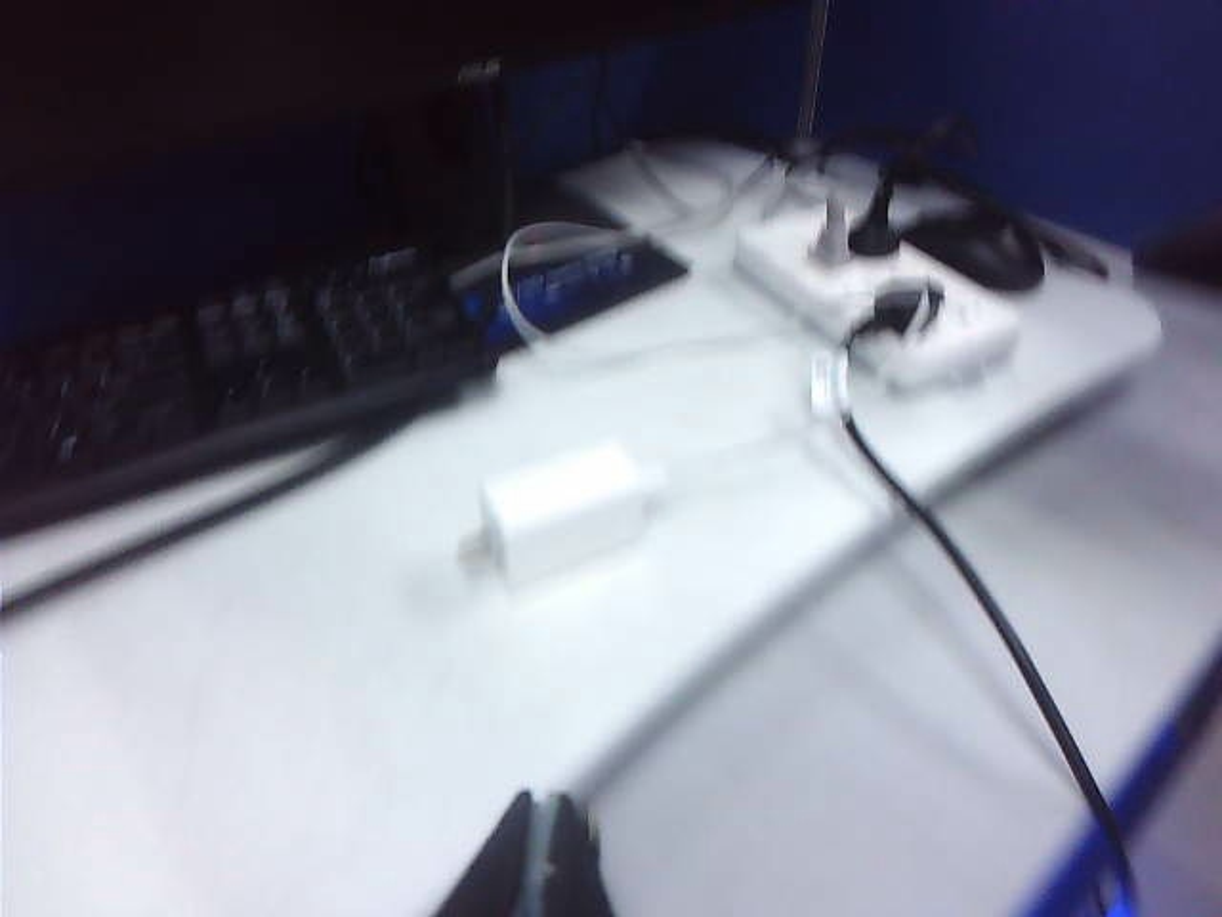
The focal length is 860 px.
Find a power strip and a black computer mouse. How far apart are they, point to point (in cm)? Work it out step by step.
Power strip: at (974, 333), depth ≈ 51.0 cm
Black computer mouse: at (978, 243), depth ≈ 59.6 cm
Gap in the image plane ≈ 8.3 cm
Depth gap = 59.6 − 51.0 = 8.6 cm
Straight-line distance = √(gap in the image plane² + depth gap²) = √(8.3² + 8.6²) = 12.0 cm
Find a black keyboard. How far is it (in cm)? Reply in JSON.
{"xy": [128, 409], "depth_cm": 44.4}
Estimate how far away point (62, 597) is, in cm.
38.8
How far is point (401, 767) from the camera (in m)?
0.326
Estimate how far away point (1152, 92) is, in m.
0.719
